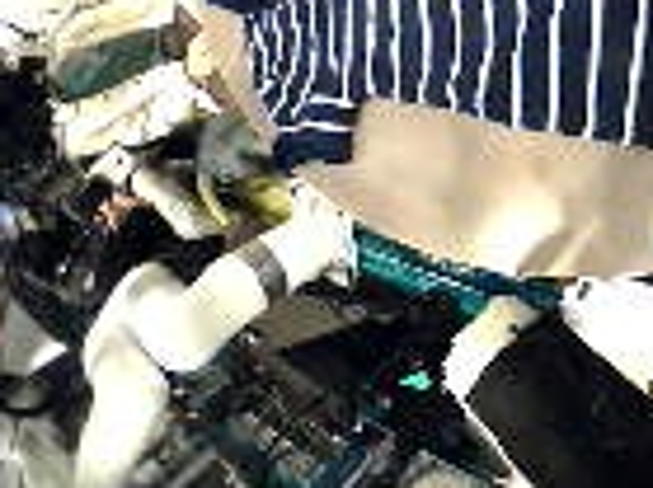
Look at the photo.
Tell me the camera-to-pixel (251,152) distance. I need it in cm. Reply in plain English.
I'd say 153.3 cm.

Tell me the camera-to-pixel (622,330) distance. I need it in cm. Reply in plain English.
I'd say 28.7 cm.

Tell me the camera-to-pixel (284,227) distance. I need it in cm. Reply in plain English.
I'd say 54.9 cm.

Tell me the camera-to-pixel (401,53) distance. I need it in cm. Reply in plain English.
I'd say 28.3 cm.

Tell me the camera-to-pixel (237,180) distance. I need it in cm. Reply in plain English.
I'd say 174.0 cm.

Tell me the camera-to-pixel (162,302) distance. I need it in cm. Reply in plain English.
I'd say 44.1 cm.

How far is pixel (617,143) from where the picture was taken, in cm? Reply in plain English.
18.1 cm.

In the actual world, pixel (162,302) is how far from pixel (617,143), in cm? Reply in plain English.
I get 50.0 cm.

